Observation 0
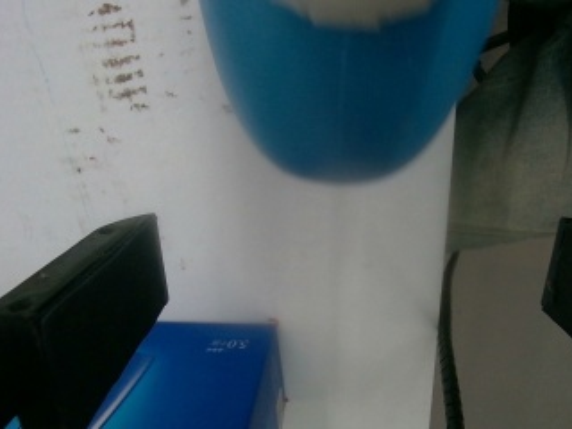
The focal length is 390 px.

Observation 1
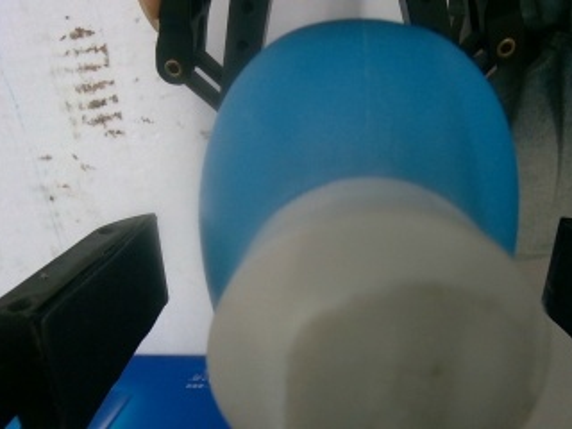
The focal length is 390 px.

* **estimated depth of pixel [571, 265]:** 7.9 cm
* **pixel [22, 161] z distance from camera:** 30.4 cm
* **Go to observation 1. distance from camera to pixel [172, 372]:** 32.9 cm
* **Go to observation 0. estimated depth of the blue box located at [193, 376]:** 30.2 cm
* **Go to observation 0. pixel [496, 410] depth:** 120.4 cm
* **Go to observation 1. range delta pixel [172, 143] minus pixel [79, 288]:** 21.7 cm
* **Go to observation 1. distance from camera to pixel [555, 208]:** 36.2 cm
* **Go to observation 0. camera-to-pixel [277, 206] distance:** 31.0 cm
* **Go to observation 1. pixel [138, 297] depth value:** 8.4 cm
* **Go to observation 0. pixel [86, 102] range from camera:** 30.3 cm
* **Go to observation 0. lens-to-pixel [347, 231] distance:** 30.9 cm
